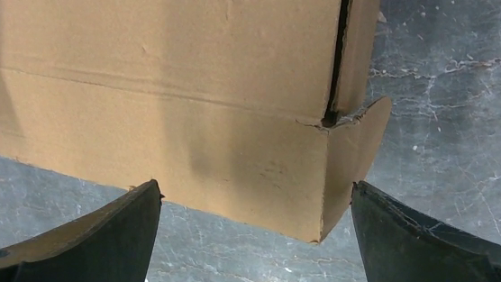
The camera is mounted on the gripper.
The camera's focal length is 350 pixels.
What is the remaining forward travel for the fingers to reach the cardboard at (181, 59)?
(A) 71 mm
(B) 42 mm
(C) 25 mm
B

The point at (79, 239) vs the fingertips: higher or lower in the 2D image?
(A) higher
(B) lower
B

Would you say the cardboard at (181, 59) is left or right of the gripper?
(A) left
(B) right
A

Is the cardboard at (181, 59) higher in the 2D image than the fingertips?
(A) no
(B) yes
B

